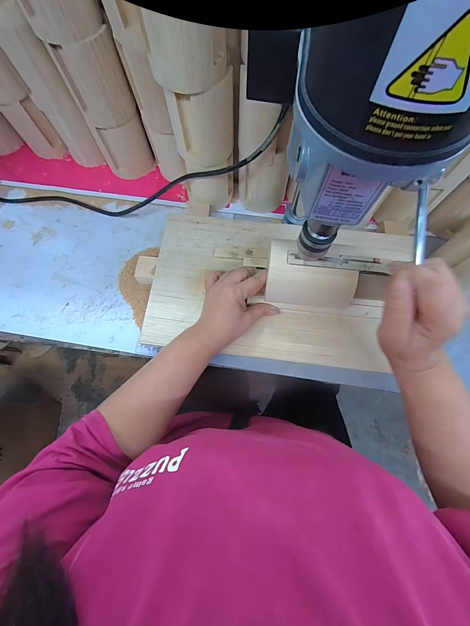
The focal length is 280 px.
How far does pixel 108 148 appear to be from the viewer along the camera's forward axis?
0.44 metres

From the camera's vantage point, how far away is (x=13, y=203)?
481mm

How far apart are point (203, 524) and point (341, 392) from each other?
37.71 inches

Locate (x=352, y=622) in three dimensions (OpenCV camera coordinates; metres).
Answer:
(0.052, 0.138, 0.122)

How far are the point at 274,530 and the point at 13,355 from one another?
4.190 feet

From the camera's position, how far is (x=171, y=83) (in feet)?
0.93

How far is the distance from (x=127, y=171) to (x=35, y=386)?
0.98 meters

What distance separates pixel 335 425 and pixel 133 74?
0.65 meters

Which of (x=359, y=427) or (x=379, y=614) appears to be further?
(x=359, y=427)

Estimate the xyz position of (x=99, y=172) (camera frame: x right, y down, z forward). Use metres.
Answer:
(-0.245, -0.255, 0.499)

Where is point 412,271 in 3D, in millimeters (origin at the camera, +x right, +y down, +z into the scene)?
(131, -31, 202)

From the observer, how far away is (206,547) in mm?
150

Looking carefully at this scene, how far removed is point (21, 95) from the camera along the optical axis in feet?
1.35

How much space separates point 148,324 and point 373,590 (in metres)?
0.33

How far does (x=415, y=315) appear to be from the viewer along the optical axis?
0.21 meters

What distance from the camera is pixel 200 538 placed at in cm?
15.4

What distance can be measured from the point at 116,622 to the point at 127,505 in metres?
0.06

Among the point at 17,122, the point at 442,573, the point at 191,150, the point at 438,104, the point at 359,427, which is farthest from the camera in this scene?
the point at 359,427

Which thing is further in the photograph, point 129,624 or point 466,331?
point 466,331

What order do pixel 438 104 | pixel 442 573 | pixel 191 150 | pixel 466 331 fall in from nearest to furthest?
1. pixel 438 104
2. pixel 442 573
3. pixel 191 150
4. pixel 466 331

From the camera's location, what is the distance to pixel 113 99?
1.213 ft

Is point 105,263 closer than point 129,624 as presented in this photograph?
No

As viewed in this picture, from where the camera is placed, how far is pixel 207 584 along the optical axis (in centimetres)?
13.4
